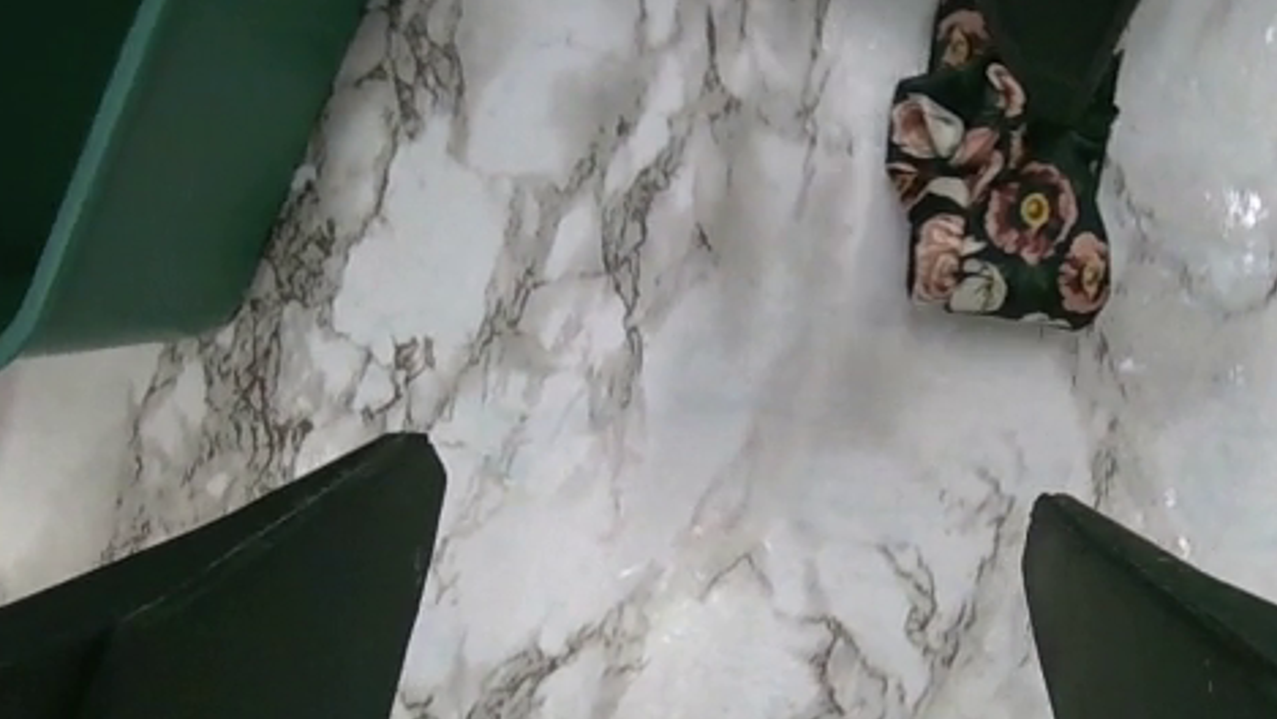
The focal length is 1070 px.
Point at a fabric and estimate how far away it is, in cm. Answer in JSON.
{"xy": [995, 183], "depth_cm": 24.8}
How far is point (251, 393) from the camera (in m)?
0.29
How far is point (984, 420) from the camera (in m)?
0.27
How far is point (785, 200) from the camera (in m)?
0.28
